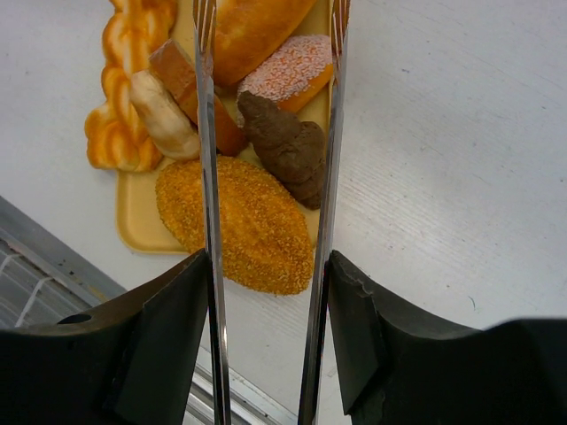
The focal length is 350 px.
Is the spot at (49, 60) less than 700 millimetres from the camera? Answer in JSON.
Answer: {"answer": true}
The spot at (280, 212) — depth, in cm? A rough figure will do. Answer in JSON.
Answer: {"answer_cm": 29}
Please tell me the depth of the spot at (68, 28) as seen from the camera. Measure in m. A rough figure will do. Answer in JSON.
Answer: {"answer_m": 0.39}
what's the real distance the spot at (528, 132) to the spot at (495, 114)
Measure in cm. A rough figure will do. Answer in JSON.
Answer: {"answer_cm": 3}
